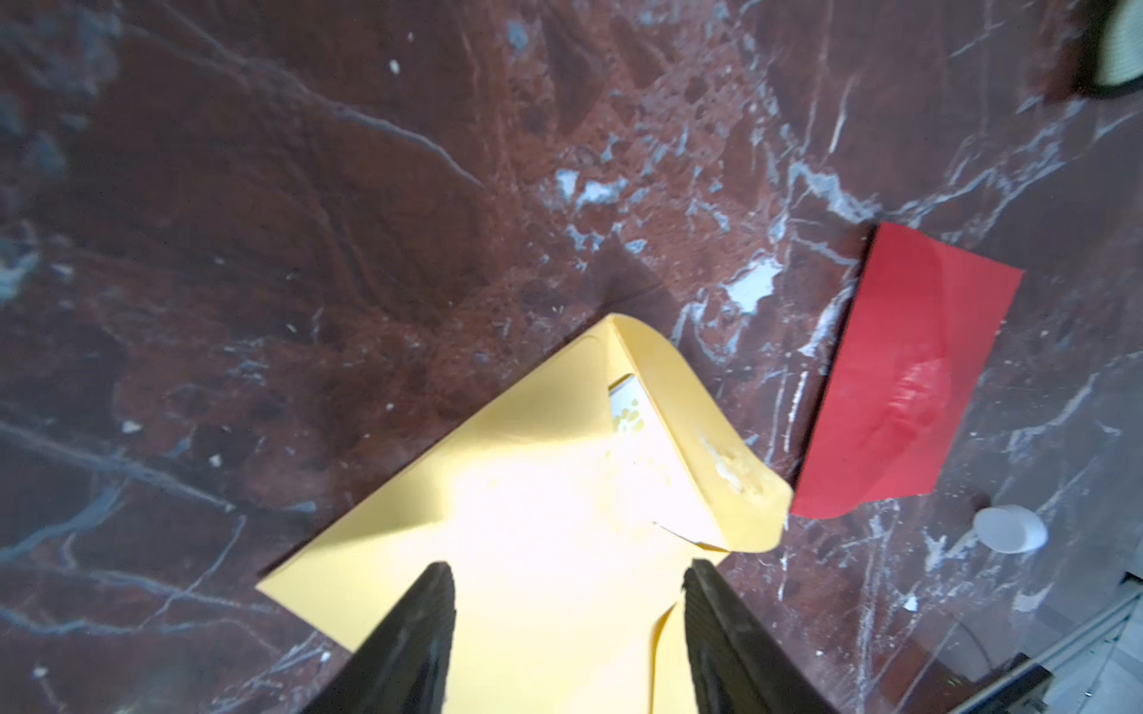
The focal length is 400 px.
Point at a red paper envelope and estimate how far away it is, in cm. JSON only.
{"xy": [934, 293], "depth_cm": 13.5}
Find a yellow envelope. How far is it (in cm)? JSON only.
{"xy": [600, 479], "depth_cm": 12.4}
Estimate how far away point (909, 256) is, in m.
0.14
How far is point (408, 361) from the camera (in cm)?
9.8
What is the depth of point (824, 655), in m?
0.22
